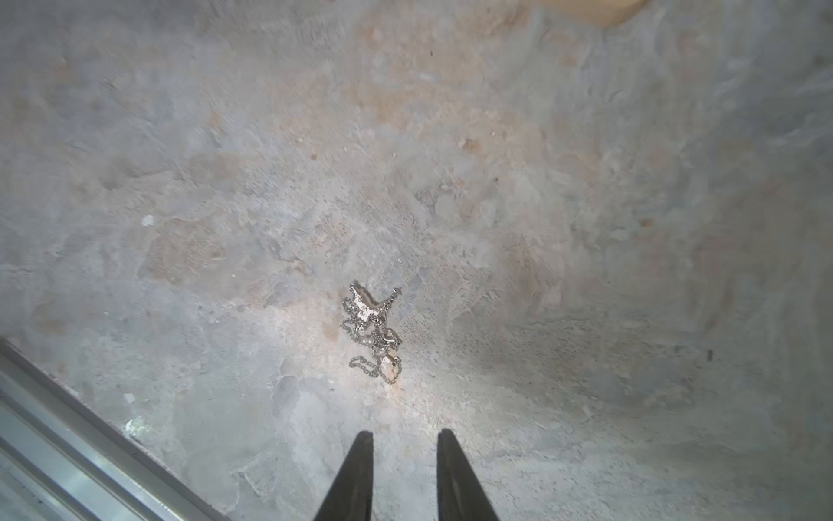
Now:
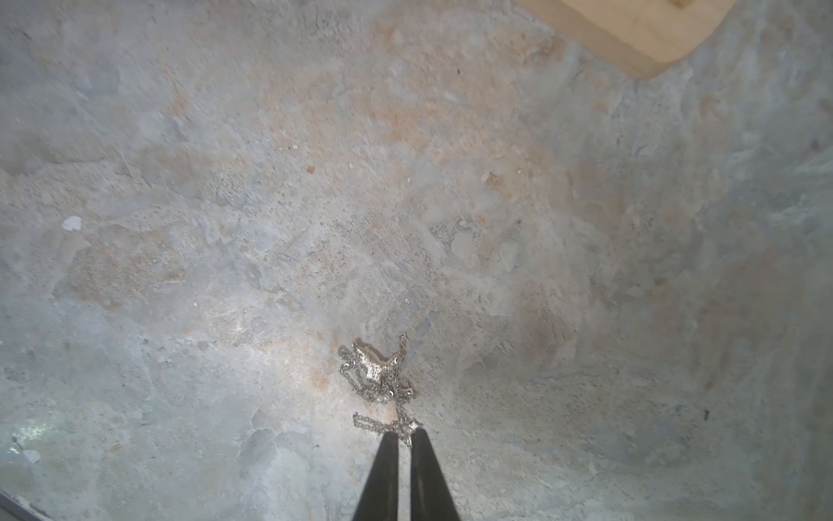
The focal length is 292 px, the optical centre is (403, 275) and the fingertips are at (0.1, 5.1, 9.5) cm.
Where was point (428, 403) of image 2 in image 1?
[424, 350]
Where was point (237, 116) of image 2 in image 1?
[256, 121]
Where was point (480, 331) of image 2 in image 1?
[467, 283]
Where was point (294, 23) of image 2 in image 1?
[294, 39]
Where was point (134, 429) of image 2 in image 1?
[195, 376]
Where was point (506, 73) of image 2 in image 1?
[475, 47]
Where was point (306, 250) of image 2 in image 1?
[314, 224]
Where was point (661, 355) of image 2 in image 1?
[653, 296]
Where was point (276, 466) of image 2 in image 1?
[301, 407]
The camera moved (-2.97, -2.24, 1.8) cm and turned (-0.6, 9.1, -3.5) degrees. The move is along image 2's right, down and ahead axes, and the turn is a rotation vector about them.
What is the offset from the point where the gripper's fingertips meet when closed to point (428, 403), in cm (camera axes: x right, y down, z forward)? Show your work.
Match in image 1: (424, 350)
Lens distortion: small
Corrected for the turn = (424, 350) rotated by (0.6, -9.1, 3.5) degrees = (373, 347)
Shift in y = 347 - 403 = -56 px
Pixels from centre = 347 - 275 = 72 px
Depth = (focal length * move down - pixels from centre * move ahead) / shift = (292 * (-2.24) - 72 * 1.8) / (-56) = (-654.08 - 129.6) / (-56) = -783.68 / (-56) = 14.0 cm
Right of the camera: about 1.2 cm
Down from the camera: about 5.7 cm
Offset = (right, down, depth) - fingertips = (1.2, 5.7, 14.0) - (0.1, 5.1, 9.5) = (1.1, 0.6, 4.5) cm
Between the fingers? no
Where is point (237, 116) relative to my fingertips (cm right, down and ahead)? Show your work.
Match in image 1: (256, 121)
Lens distortion: small
Corrected for the turn = (256, 121) rotated by (0.6, -9.1, 3.5) degrees = (202, 90)
Shift in x = 202 - 237 = -35 px
Pixels from centre = 202 - 403 = -201 px
Depth = (focal length * move right - pixels from centre * move ahead) / shift = (292 * (-2.97) - (-201) * 1.8) / (-35) = (-867.24 - (-361.8)) / (-35) = -505.44 / (-35) = 14.4 cm
Right of the camera: about -8.2 cm
Down from the camera: about -7.4 cm
Offset = (right, down, depth) - fingertips = (-8.2, -7.4, 14.4) - (0.1, 5.1, 9.5) = (-8.3, -12.5, 4.9) cm
Between the fingers? no
